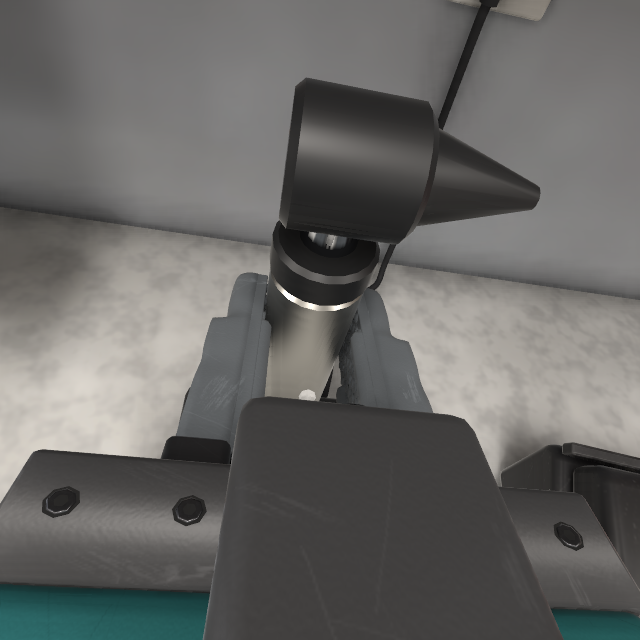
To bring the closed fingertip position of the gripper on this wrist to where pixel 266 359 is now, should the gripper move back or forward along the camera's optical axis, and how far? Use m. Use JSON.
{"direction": "back", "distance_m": 0.045}

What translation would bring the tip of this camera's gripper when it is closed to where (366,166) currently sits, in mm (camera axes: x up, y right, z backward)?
(28, 15, 73)

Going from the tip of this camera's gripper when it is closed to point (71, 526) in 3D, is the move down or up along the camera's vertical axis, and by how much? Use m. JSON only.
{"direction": "down", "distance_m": 0.030}

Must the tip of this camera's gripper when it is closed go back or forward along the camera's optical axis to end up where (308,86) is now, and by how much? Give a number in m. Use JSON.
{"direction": "back", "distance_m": 0.073}

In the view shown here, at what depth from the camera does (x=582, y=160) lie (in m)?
0.35

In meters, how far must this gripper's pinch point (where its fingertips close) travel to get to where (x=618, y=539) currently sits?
0.21

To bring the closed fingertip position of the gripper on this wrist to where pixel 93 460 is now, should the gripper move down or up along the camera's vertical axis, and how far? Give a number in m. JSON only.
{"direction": "down", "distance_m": 0.024}

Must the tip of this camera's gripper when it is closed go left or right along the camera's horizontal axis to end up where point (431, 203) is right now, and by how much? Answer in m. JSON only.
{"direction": "right", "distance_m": 0.030}

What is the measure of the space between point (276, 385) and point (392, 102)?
0.10m

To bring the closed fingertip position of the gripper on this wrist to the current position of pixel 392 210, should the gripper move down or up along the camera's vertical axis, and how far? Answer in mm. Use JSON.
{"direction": "up", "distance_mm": 20}

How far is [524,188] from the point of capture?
101mm

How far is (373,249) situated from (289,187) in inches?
1.52

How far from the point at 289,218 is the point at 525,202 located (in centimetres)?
5.6

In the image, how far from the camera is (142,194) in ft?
1.28

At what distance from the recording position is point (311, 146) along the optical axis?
83 millimetres

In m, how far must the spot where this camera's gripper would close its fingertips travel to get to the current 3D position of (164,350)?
0.23

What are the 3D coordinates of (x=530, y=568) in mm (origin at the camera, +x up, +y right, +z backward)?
(-24, 21, -43)

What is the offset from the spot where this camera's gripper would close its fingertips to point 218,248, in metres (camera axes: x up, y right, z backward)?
(0.067, -0.093, -0.263)

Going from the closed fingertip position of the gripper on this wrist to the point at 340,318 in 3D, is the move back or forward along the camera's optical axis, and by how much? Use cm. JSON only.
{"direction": "back", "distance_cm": 3.1}

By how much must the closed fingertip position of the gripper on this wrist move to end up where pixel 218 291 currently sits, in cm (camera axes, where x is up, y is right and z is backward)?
(2.3, -8.6, -23.4)
